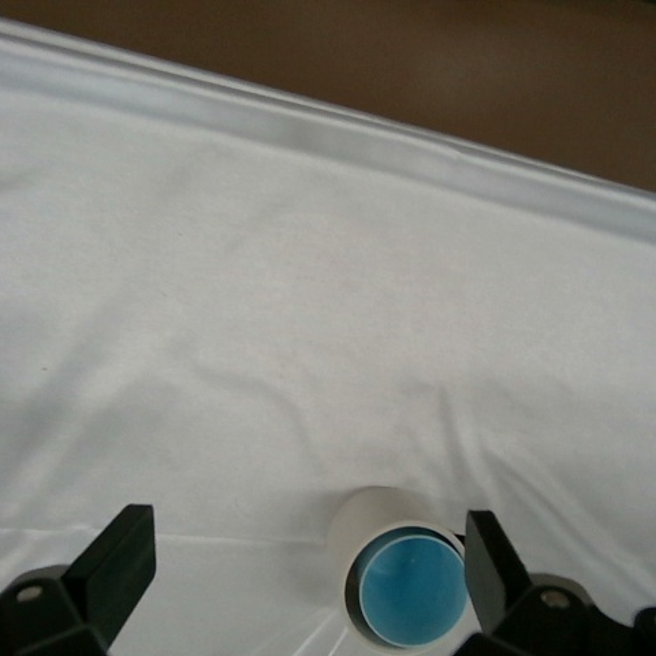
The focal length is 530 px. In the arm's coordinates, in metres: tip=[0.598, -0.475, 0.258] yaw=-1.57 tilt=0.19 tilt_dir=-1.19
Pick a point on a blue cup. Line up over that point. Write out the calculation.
Blue cup: pixel (417, 607)
Going straight down, the gripper lands at: (273, 407)
Gap right in the image ≈ 0.089 m
Gap up in the image ≈ -0.126 m
Image right, in the arm's axes = (cos(yaw), sin(yaw)) = (cos(-1.57), sin(-1.57)) = (0.001, -1.000)
Image up, in the arm's axes = (-sin(yaw), cos(yaw)) = (1.000, 0.001)
Move = gap right · image right + gap up · image up = 0.089 · (0.001, -1.000) + (-0.126) · (1.000, 0.001) = (-0.126, -0.089) m
Target = tip + move = (0.598, -0.475) + (-0.126, -0.089) = (0.472, -0.564) m
Distance to move = √((-0.126)² + (-0.089)²) = 0.154 m
Lined up already (within 0.02 m)? 0.154 ≥ 0.02, so no
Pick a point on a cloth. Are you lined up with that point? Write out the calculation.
Cloth: pixel (228, 304)
Going straight down, the gripper lands at: (273, 407)
Gap right in the image ≈ -0.034 m
Gap up in the image ≈ 0.082 m
Image right, in the arm's axes = (cos(yaw), sin(yaw)) = (cos(-1.57), sin(-1.57)) = (0.001, -1.000)
Image up, in the arm's axes = (-sin(yaw), cos(yaw)) = (1.000, 0.001)
Move = gap right · image right + gap up · image up = -0.034 · (0.001, -1.000) + 0.082 · (1.000, 0.001) = (0.082, 0.034) m
Target = tip + move = (0.598, -0.475) + (0.082, 0.034) = (0.680, -0.441) m
Distance to move = √(0.082² + 0.034²) = 0.089 m
Lined up (within 0.02 m)? 0.089 ≥ 0.02, so no
